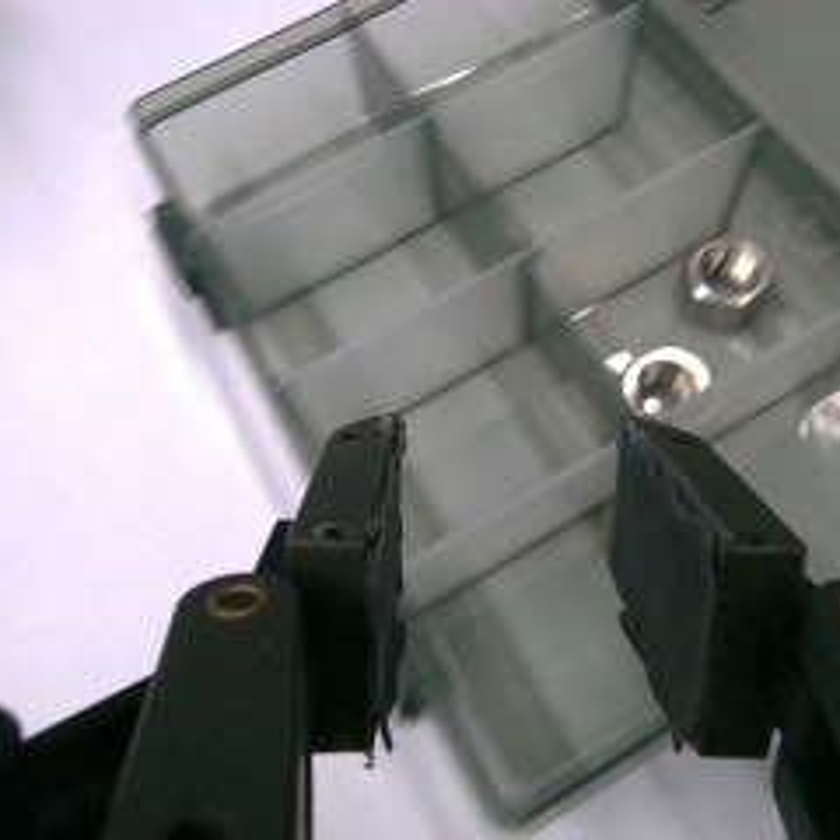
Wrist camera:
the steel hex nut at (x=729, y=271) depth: 0.20 m
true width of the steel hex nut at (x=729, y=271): 0.02 m
